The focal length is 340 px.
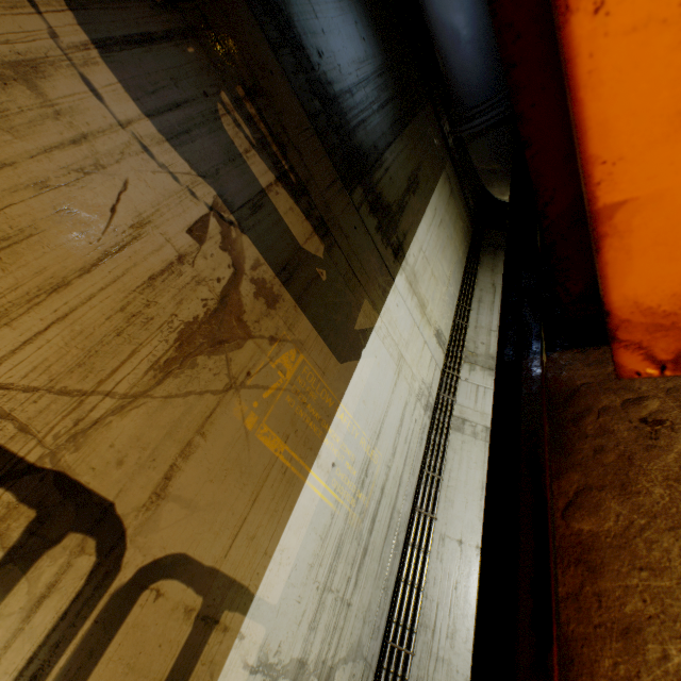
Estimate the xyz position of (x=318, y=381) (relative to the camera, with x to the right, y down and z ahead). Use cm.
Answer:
(-23, 43, 354)

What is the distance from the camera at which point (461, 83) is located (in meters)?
2.73

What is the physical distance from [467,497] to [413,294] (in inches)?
127

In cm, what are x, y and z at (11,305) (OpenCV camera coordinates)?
(-169, -18, 175)

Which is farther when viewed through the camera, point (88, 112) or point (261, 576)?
point (261, 576)

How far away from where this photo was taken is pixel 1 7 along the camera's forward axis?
1902 millimetres

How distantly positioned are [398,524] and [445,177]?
7.90m

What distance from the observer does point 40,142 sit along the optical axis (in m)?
1.95

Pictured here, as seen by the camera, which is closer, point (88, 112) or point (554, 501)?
point (554, 501)

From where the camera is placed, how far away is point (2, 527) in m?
1.60

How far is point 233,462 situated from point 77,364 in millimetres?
1251

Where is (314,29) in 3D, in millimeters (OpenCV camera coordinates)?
(-350, -4174, 4566)

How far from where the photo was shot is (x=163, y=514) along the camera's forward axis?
7.11ft

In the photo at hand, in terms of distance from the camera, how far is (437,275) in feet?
22.9

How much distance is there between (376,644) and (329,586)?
1.11m

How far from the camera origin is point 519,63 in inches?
16.2

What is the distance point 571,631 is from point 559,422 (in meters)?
0.51

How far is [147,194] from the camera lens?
2402 millimetres

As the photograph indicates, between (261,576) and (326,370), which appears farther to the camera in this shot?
(326,370)

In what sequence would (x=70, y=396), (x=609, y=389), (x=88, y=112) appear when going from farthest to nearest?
1. (x=88, y=112)
2. (x=70, y=396)
3. (x=609, y=389)

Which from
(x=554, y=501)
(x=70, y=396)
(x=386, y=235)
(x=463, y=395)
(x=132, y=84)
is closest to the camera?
(x=554, y=501)

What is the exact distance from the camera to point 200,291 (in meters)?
2.62

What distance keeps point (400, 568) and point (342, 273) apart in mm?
3716
